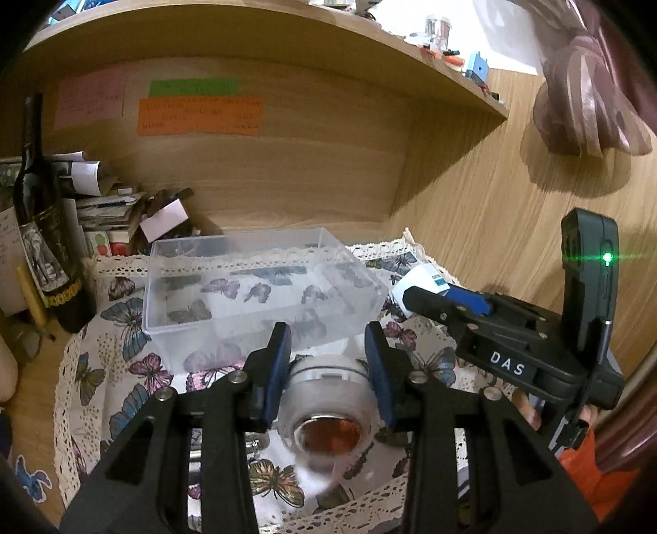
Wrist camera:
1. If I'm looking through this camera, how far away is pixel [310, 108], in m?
0.368 meters
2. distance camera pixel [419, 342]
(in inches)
12.7 inches
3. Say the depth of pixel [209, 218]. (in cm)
40.1 centimeters
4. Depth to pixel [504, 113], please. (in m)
0.269 meters
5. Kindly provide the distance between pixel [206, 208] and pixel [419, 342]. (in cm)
39.8 centimeters
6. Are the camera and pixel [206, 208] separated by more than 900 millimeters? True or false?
false
